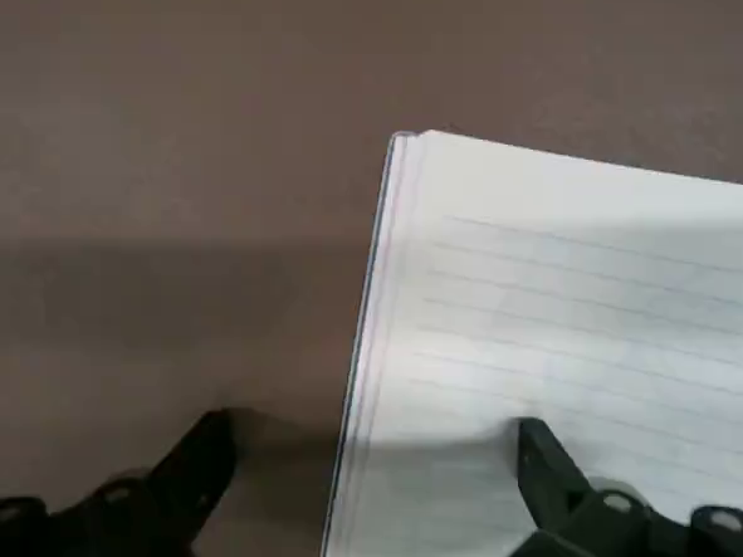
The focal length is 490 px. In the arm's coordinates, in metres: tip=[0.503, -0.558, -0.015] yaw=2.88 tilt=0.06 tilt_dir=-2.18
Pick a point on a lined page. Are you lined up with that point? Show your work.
Lined page: at (590, 306)
Going straight down, the gripper lands at: (378, 420)
Gap right in the image ≈ 0.060 m
Gap up in the image ≈ 0.040 m
Image right, in the arm's axes = (cos(yaw), sin(yaw)) = (cos(2.88), sin(2.88)) = (-0.966, 0.259)
Image up, in the arm's axes = (-sin(yaw), cos(yaw)) = (-0.259, -0.966)
Move = gap right · image right + gap up · image up = 0.060 · (-0.966, 0.259) + 0.040 · (-0.259, -0.966) = (-0.068, -0.023) m
New position = tip + move = (0.503, -0.558) + (-0.068, -0.023) = (0.435, -0.581) m
Distance to move = √((-0.068)² + (-0.023)²) = 0.072 m
Lined up (within 0.02 m)? 0.072 ≥ 0.02, so no
